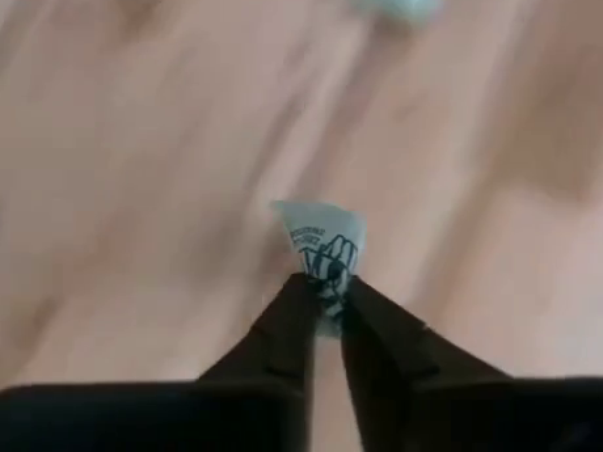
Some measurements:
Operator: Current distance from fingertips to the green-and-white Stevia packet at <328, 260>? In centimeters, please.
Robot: 0.9cm from the fingertips.
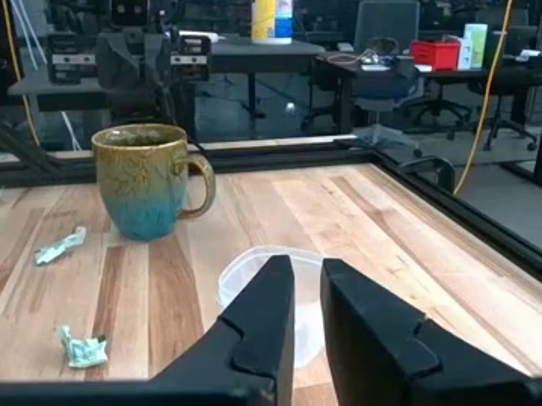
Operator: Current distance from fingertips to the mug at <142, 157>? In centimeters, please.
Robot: 40.8cm from the fingertips.
